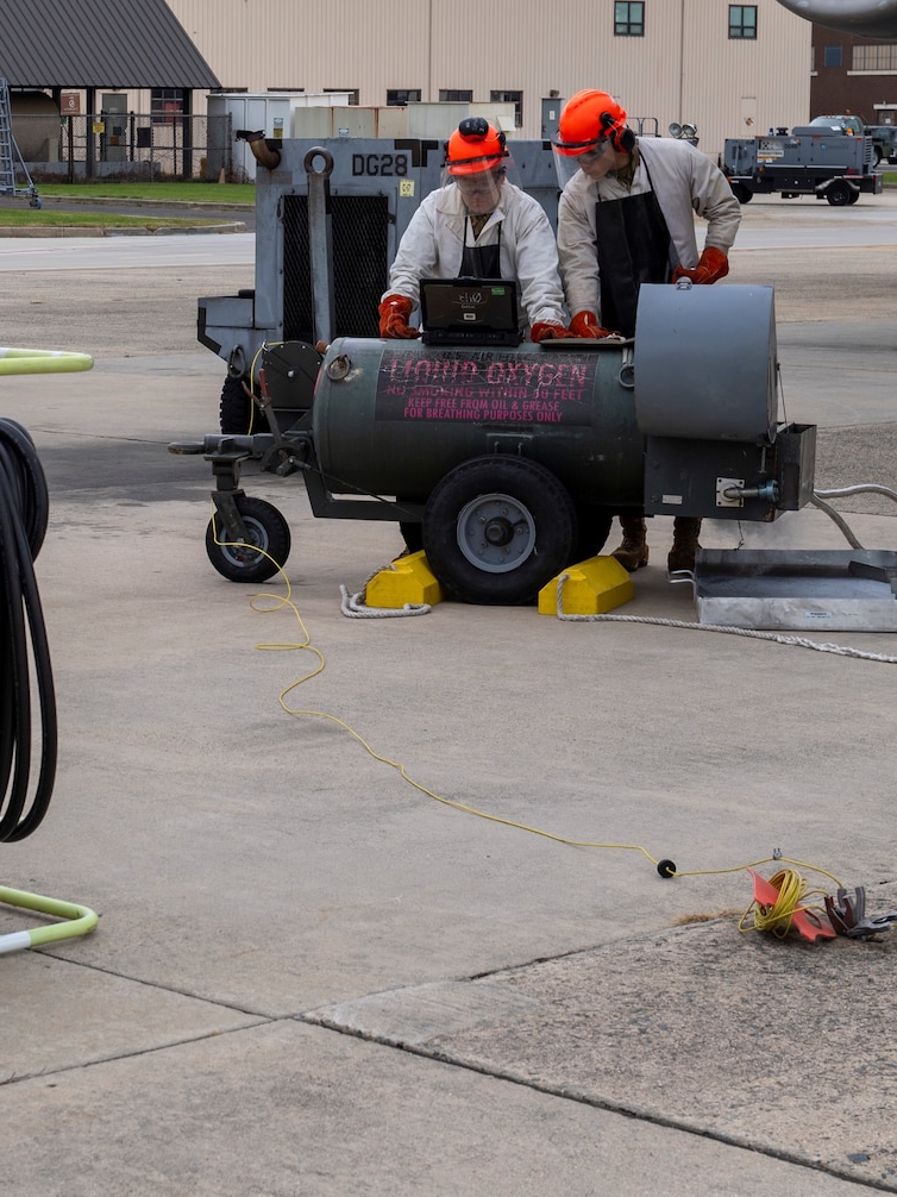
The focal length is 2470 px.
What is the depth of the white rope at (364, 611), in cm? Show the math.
Edges: (338, 591), (432, 609)
Actual span ~ 35.3 cm
Span in pixels = sqrt((432 - 338)**2 + (609 - 591)**2) = 96 px
Distance from the camera = focal length * actual span / span in pixels = 2470 * 35.3 / 96 = 908.2 cm
